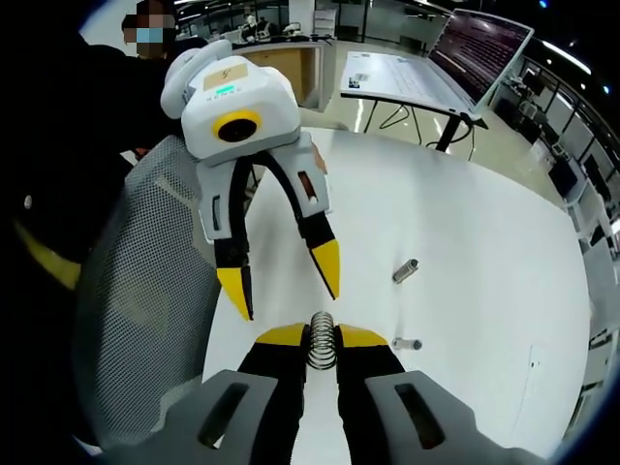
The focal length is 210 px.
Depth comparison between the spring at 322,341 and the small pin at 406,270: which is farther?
The small pin.
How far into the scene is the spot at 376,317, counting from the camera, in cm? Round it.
24 cm.
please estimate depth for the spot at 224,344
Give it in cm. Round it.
22 cm.
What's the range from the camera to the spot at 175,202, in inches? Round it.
8 in.
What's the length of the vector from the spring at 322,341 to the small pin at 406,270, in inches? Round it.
6 in.
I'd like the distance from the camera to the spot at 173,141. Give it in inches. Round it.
7 in.
